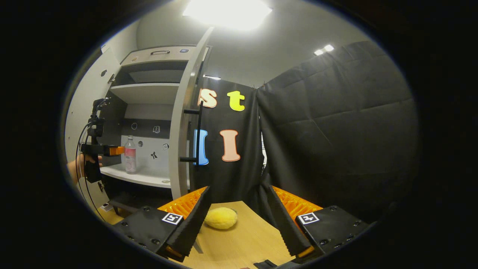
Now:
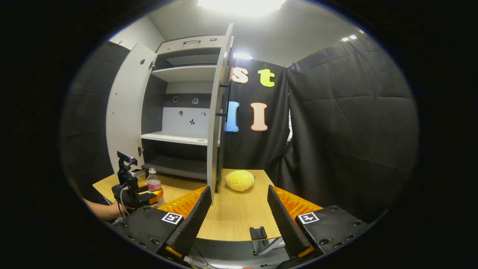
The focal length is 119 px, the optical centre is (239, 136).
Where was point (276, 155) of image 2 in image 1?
[252, 184]
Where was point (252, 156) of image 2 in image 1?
[227, 188]
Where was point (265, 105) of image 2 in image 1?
[235, 132]
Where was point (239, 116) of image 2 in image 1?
[208, 146]
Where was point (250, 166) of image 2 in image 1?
[225, 199]
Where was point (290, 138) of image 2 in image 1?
[265, 165]
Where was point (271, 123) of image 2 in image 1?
[243, 152]
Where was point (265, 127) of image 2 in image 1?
[237, 157]
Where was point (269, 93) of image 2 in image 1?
[239, 118]
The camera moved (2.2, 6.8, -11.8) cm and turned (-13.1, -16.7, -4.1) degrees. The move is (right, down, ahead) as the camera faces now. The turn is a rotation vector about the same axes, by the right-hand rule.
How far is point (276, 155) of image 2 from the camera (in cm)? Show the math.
Match in image 1: (252, 184)
Lens distortion: too large to triangulate
Depth: about 112.3 cm
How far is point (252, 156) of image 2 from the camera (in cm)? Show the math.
Match in image 1: (227, 188)
Lens distortion: too large to triangulate
Depth: about 110.4 cm
